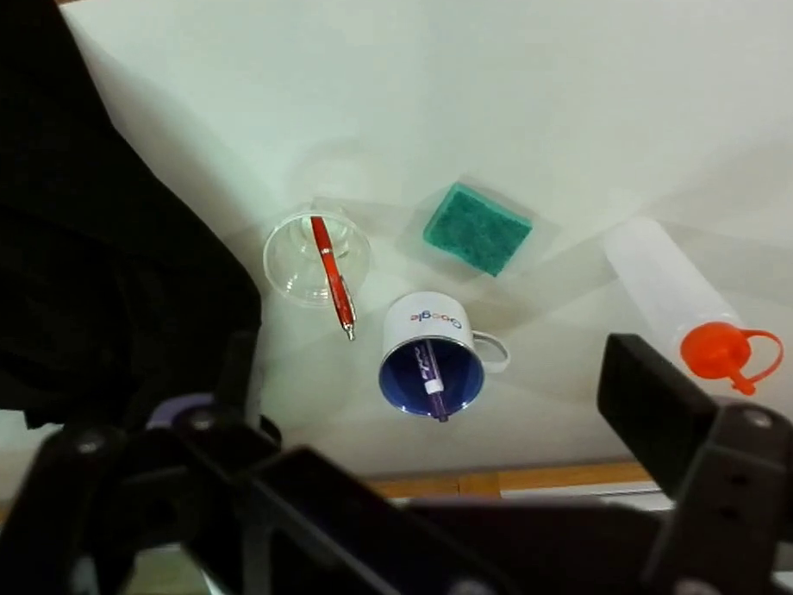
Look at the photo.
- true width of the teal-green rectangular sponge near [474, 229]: 6 centimetres.
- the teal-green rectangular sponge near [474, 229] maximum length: 8 centimetres.
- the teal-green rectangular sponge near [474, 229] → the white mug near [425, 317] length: 9 centimetres.
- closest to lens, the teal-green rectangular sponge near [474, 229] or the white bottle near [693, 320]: The white bottle.
